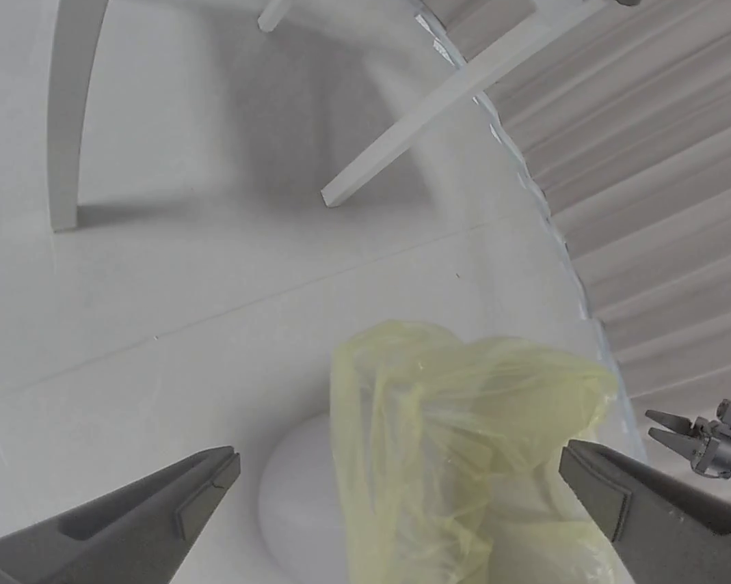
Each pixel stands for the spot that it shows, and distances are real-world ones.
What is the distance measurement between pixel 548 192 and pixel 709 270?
679mm

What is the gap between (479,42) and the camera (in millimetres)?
1214

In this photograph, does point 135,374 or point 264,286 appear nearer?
point 135,374

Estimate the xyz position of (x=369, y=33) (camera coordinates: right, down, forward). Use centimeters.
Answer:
(0.2, -70.3, 82.8)

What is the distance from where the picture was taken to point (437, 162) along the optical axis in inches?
31.16

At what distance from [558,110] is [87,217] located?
1433 mm

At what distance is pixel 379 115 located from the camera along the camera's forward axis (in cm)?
69.2

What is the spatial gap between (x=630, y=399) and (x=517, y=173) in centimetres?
103.4

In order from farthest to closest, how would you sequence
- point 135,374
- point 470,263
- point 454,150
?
1. point 454,150
2. point 470,263
3. point 135,374

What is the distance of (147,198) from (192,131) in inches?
4.55

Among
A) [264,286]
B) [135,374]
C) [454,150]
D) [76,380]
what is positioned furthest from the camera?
[454,150]

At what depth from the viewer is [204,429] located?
0.300m

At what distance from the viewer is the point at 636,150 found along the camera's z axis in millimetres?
987

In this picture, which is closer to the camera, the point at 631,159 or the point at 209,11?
the point at 209,11

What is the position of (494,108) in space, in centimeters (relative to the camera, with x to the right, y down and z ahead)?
(52.3, -75.2, 128.4)

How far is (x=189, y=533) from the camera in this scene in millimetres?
67

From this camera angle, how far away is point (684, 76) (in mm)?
796

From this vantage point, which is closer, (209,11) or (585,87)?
(209,11)

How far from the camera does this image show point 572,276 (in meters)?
1.238

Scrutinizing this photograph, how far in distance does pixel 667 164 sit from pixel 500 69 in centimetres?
111.3

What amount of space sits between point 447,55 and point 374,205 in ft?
3.703

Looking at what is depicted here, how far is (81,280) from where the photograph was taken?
267 mm

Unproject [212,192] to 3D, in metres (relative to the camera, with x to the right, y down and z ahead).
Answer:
(-0.178, -0.112, 0.384)
